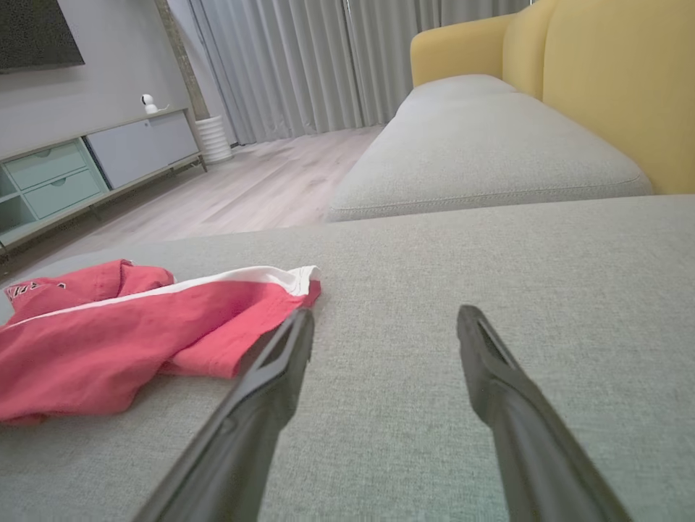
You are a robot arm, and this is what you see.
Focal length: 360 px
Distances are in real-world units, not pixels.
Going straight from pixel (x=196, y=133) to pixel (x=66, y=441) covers 131.0 inches.
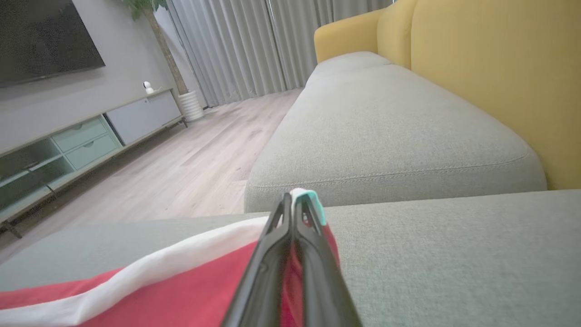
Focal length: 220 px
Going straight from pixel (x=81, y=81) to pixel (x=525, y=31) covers 116.0 inches.
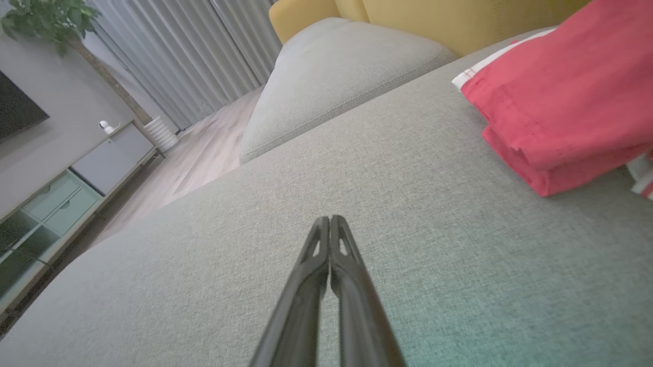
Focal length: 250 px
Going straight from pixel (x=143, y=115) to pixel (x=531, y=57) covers 146.1 inches.
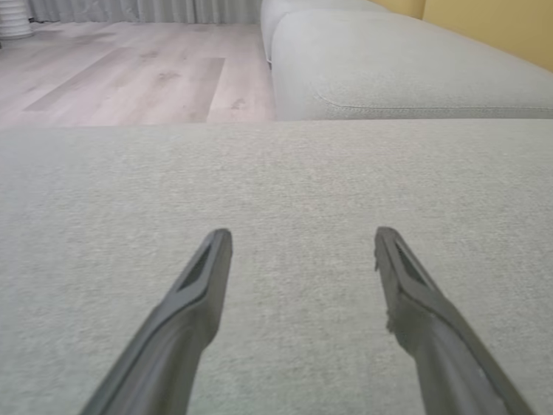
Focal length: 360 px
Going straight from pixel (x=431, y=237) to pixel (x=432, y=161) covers 4.0 inches.
